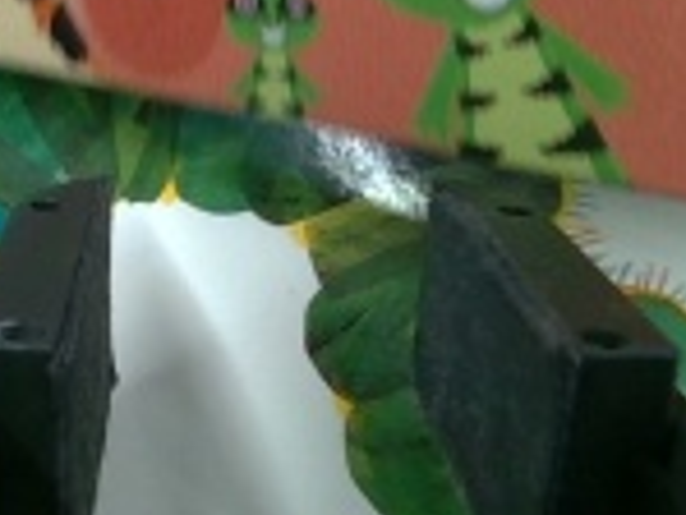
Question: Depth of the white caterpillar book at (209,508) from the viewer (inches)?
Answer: The camera is 4.2 in from the white caterpillar book at (209,508).

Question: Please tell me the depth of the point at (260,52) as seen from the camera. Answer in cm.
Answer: Around 11.4 cm.

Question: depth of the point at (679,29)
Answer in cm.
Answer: The camera is 10.7 cm from the point at (679,29).

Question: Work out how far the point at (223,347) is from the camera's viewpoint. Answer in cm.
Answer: That's 11.5 cm.

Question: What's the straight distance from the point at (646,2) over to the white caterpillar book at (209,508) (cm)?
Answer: Around 6.9 cm, point to point.

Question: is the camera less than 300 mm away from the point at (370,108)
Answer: yes

